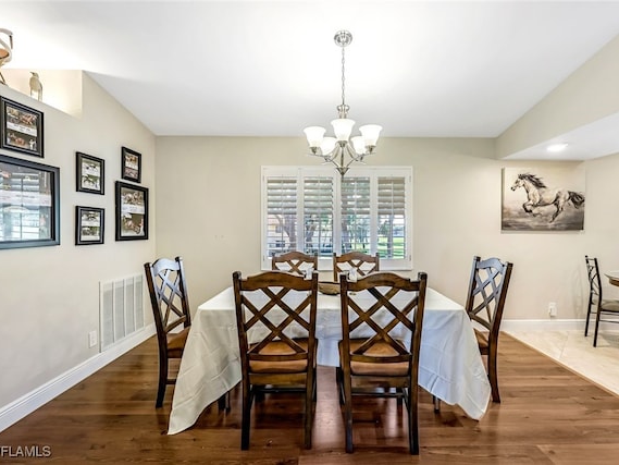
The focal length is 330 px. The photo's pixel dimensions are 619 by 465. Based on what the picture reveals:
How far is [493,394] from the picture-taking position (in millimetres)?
2427

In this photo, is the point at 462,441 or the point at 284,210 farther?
the point at 284,210

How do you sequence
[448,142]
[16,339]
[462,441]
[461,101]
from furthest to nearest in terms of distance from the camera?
1. [448,142]
2. [461,101]
3. [16,339]
4. [462,441]

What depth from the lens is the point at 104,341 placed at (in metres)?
3.24

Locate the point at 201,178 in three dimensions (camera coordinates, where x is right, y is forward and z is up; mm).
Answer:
(-1318, 4189, 671)

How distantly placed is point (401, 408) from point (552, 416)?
3.31 feet

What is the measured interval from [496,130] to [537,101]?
60 cm

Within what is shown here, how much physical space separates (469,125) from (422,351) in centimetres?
279

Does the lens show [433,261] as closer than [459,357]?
No

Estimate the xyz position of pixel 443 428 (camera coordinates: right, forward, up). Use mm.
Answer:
(871, 2137, -1270)

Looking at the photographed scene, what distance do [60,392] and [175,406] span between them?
47.9 inches

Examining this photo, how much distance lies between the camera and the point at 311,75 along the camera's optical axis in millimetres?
2982

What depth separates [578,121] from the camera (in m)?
2.80

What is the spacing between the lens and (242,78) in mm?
3091

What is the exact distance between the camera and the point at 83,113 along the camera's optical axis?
302cm

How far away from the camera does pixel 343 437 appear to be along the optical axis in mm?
2059

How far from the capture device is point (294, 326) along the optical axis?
2.26 meters

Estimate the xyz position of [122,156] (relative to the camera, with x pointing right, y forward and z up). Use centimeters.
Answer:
(-193, 356, 79)

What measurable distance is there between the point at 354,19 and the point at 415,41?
535 millimetres

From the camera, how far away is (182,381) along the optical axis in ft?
7.07

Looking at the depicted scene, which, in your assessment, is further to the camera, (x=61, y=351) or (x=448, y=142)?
(x=448, y=142)

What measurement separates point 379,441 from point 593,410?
161 centimetres

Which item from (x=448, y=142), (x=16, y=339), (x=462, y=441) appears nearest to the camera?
(x=462, y=441)
